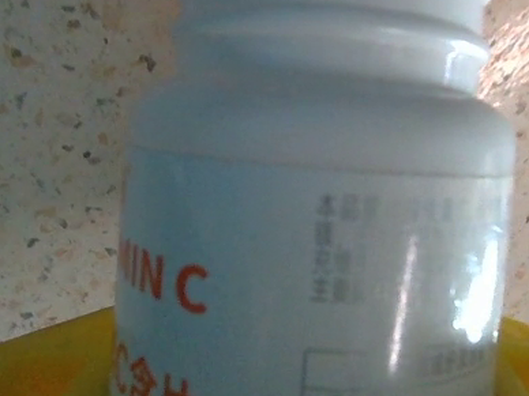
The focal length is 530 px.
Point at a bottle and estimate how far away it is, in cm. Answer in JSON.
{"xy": [322, 165], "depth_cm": 4.7}
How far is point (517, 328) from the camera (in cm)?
7.2
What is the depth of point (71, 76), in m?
0.108
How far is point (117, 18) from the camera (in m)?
0.105
